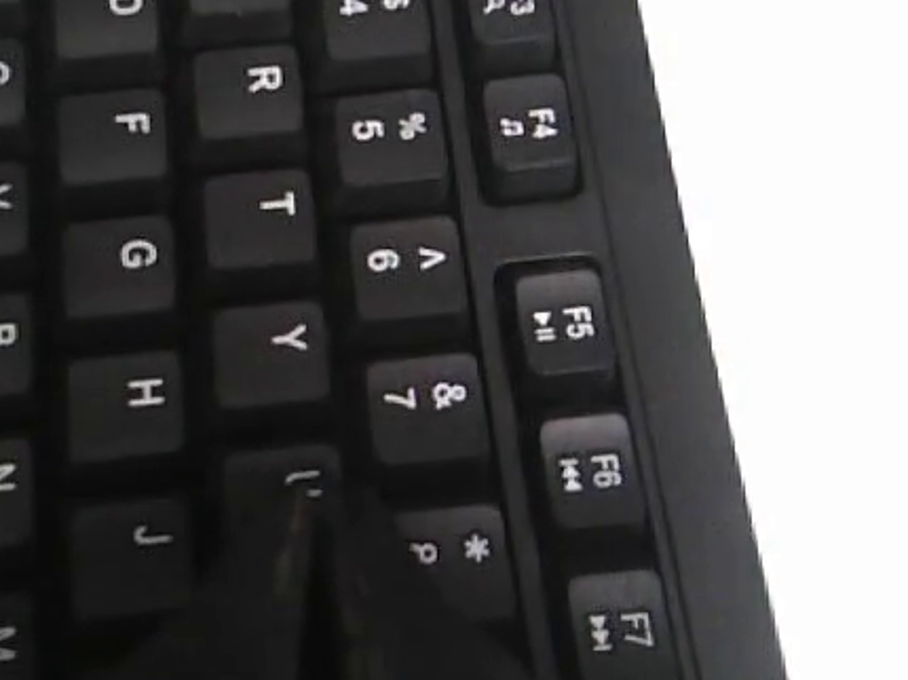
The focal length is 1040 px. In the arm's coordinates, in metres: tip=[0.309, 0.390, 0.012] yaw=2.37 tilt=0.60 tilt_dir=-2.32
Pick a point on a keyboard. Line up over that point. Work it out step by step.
Keyboard: at (138, 136)
Going straight down, the gripper lands at: (316, 616)
Error right in the image ≈ -0.025 m
Error up in the image ≈ 0.063 m
Image right, in the arm's axes = (cos(yaw), sin(yaw)) = (cos(2.37), sin(2.37)) = (-0.717, 0.697)
Image up, in the arm's axes = (-sin(yaw), cos(yaw)) = (-0.697, -0.717)
Move = error right × image right + error up × image up = -0.025 × (-0.717, 0.697) + 0.063 × (-0.697, -0.717) = (-0.026, -0.063) m
Goal = tip + move = (0.309, 0.390) + (-0.026, -0.063) = (0.283, 0.327) m
Distance to move = √((-0.026)² + (-0.063)²) = 0.068 m
Already lined up (within 0.02 m)? 0.068 ≥ 0.02, so no
